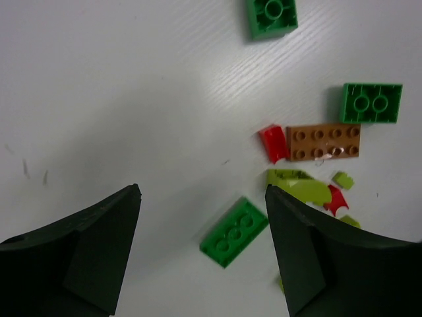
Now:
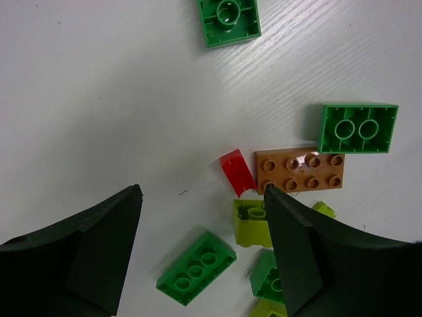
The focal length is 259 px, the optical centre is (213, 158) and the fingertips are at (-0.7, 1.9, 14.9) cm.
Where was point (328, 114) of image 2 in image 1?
[349, 90]
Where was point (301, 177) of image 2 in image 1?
[326, 146]
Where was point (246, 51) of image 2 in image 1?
[282, 42]
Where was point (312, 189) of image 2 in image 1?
[335, 157]
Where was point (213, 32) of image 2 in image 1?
[261, 23]
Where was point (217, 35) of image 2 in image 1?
[264, 26]
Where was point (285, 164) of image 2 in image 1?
[313, 134]
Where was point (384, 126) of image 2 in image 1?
[392, 101]
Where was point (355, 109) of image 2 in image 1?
[369, 87]
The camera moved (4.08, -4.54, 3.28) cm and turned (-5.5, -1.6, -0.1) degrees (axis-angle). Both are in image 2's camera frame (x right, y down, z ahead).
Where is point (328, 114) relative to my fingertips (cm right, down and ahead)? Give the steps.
In image 1: (349, 90)
Lens distortion: small
Without the rotation = (349, 90) rotated by (5.5, 1.6, 0.1) degrees = (363, 62)
Shift in y = 62 - 114 = -52 px
Pixels from centre = 62 - 158 = -96 px
Depth = (focal length * move down - pixels from centre * move ahead) / shift = (259 * (-4.54) - (-96) * 3.28) / (-52) = (-1175.86 - (-314.88)) / (-52) = -860.98 / (-52) = 16.6 cm
Right of the camera = (x - centre x) * depth / focal length = (328 - 213) * 16.6 / 259 = 7.4 cm
Down from the camera = (y - centre y) * depth / focal length = (114 - 158) * 16.6 / 259 = -2.8 cm
From the fingertips = (right, down, depth) - fingertips = (7.4, -2.8, 16.6) - (-0.7, 1.9, 14.9) = (8.1, -4.7, 1.7) cm
Between the fingers? no
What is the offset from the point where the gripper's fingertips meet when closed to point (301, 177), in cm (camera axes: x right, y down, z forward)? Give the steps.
In image 1: (326, 146)
Lens distortion: small
Without the rotation = (326, 146) rotated by (5.5, 1.6, 0.1) degrees = (336, 121)
Shift in y = 121 - 177 = -56 px
Pixels from centre = 121 - 158 = -37 px
Depth = (focal length * move down - pixels from centre * move ahead) / shift = (259 * (-4.54) - (-37) * 3.28) / (-56) = (-1175.86 - (-121.36)) / (-56) = -1054.5 / (-56) = 18.8 cm
Right of the camera = (x - centre x) * depth / focal length = (301 - 213) * 18.8 / 259 = 6.4 cm
Down from the camera = (y - centre y) * depth / focal length = (177 - 158) * 18.8 / 259 = 1.4 cm
From the fingertips = (right, down, depth) - fingertips = (6.4, 1.4, 18.8) - (-0.7, 1.9, 14.9) = (7.1, -0.5, 3.9) cm
Between the fingers? no
